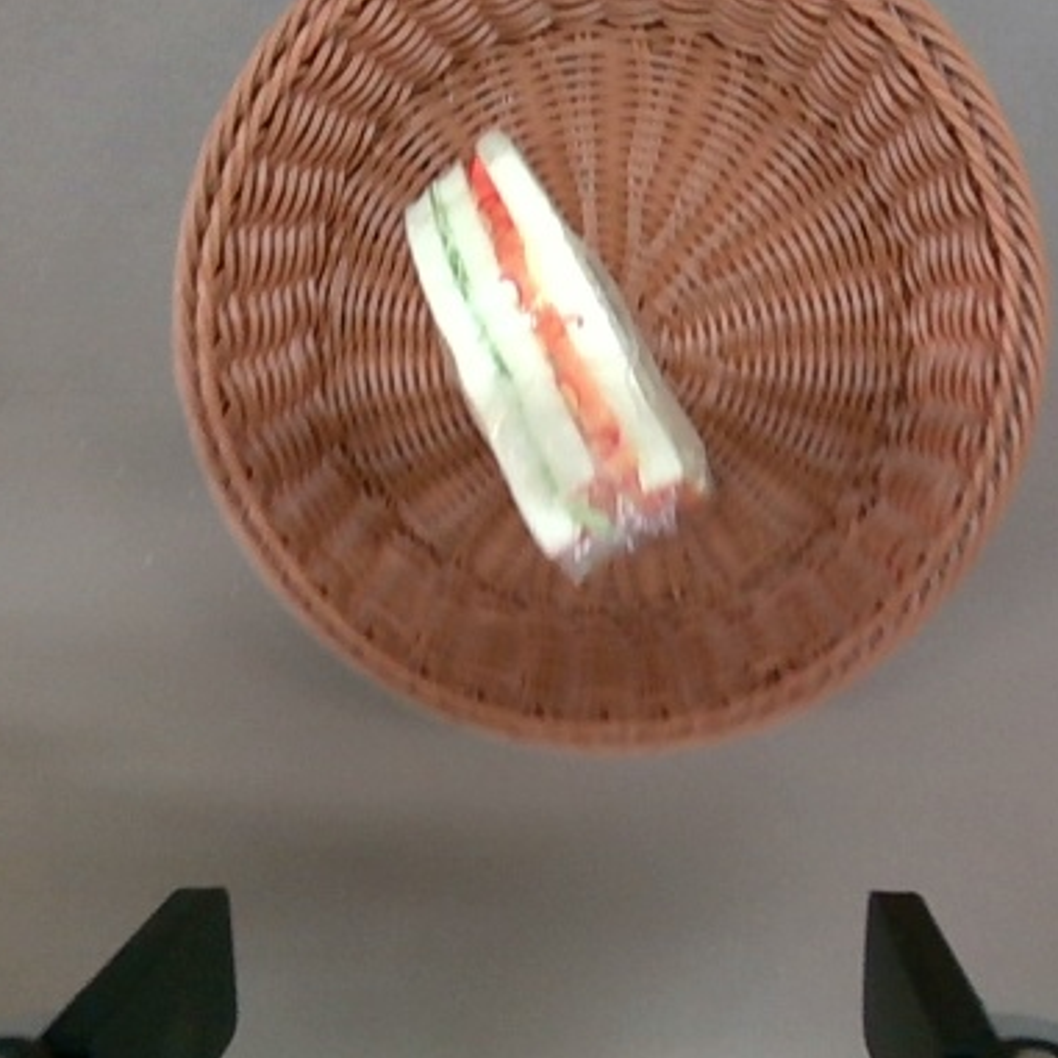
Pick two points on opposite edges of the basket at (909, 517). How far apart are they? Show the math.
True span ≈ 28.9 cm
Edges: (176, 315), (1045, 315)
Span in the image = 1045 − 176 = 869 px
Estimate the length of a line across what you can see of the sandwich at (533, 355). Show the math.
True span ≈ 5.4 cm
Edges: (465, 394), (619, 307)
Span in the image = √((619 − 465)² + (394 − 307)²) = 177 px
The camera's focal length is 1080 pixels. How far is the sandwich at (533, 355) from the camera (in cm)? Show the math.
Depth = focal length × true span / span in the image = 1080 × 5.4 / 177 = 32.9 cm
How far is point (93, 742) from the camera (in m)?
0.466
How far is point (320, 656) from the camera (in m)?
0.455
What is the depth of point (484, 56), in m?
0.372
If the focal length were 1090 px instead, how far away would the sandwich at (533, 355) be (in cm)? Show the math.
Depth = focal length × true span / span in the image = 1090 × 5.4 / 177 = 33.3 cm
